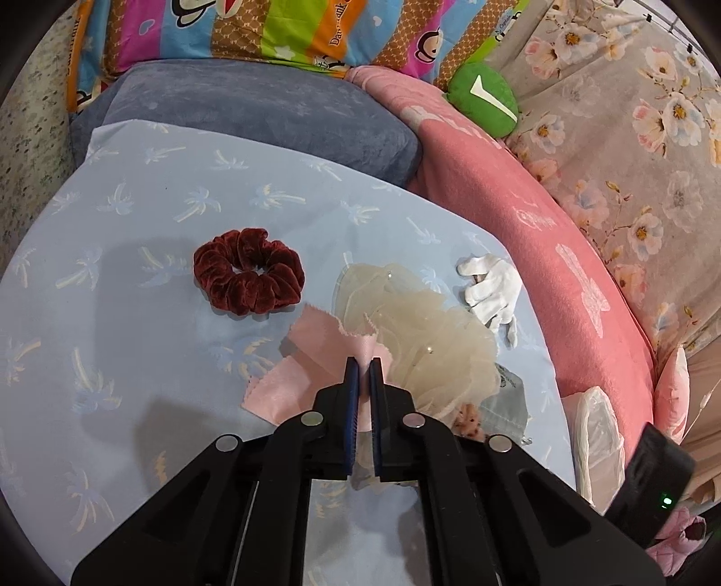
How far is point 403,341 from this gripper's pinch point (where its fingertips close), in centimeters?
5.7

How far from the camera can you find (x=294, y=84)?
0.513 metres

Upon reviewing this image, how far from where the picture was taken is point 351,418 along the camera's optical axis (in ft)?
0.280

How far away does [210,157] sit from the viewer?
0.821 ft

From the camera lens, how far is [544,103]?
764 millimetres

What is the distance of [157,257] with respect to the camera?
16.8 centimetres

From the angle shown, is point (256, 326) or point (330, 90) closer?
point (256, 326)

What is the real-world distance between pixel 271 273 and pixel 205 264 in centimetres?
4.7

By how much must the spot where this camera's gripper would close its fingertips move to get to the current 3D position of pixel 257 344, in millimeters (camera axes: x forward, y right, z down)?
(43, -73, -1)

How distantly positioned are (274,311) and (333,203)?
150 mm

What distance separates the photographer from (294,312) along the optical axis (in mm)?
200

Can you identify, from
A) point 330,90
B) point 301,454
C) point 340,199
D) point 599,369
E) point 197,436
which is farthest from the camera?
point 330,90

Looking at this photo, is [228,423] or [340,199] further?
[340,199]

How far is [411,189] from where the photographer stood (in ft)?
2.311

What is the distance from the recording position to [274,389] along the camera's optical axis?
0.531 ft

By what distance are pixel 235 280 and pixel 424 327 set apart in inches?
5.17

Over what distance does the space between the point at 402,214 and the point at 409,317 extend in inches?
7.12

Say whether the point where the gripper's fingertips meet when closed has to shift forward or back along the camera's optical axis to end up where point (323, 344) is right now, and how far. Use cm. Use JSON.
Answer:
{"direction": "forward", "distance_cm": 3.2}

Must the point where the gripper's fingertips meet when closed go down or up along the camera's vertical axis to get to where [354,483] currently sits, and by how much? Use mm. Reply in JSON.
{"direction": "down", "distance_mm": 88}

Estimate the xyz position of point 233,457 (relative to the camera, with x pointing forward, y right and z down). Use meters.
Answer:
(0.060, -0.036, 0.044)

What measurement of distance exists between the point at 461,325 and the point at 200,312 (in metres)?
0.190

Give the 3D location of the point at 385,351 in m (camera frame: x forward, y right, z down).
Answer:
(0.165, 0.011, 0.034)

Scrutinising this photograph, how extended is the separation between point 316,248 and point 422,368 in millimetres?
142

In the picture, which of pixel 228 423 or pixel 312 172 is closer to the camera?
pixel 228 423

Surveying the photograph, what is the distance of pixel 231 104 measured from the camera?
1.088ft

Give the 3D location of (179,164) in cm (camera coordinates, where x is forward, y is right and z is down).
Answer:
(22.5, -20.2, -14.0)

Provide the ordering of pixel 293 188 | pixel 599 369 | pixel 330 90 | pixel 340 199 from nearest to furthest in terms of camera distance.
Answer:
pixel 293 188 → pixel 340 199 → pixel 599 369 → pixel 330 90
